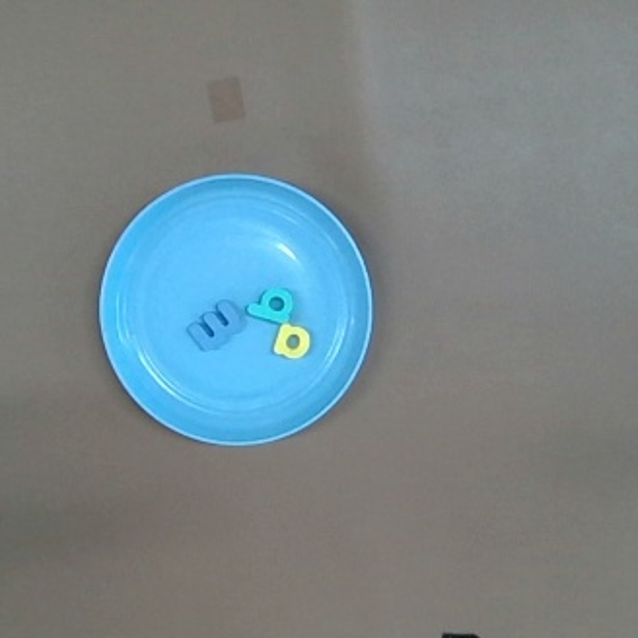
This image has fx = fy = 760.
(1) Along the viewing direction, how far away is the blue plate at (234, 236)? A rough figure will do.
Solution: 22 in
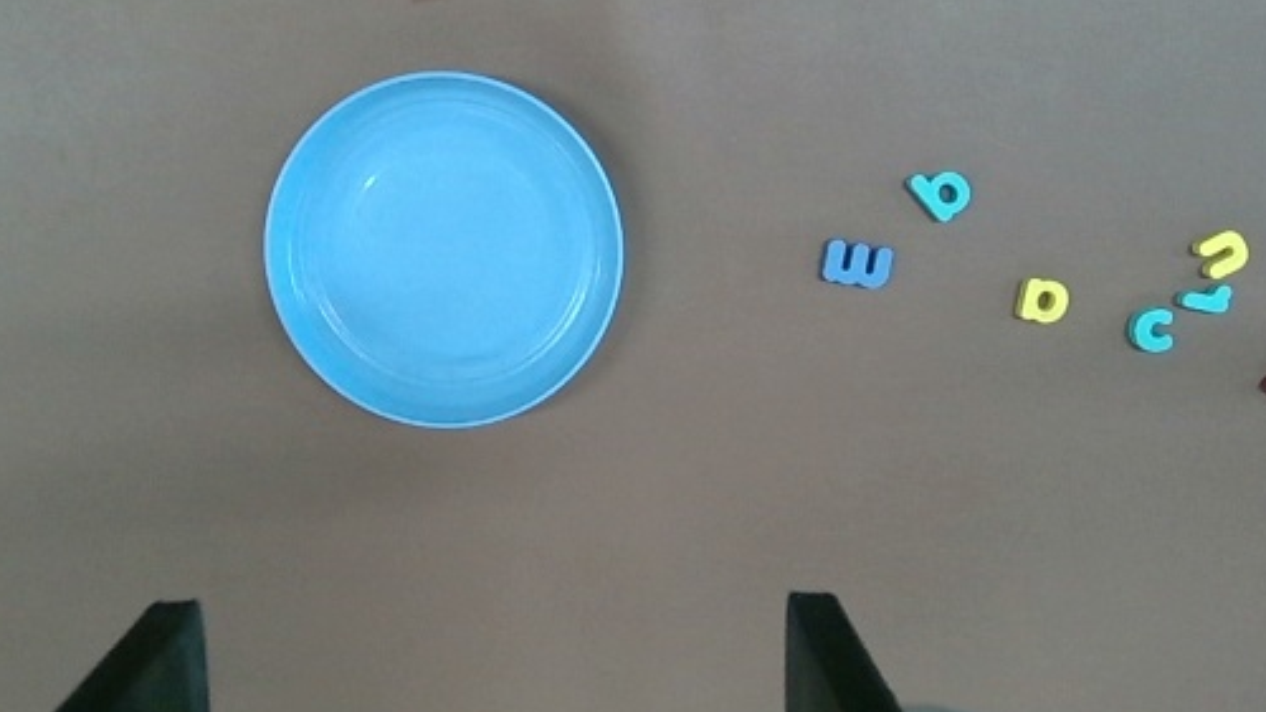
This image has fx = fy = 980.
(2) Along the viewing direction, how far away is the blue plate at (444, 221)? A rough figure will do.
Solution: 22 in
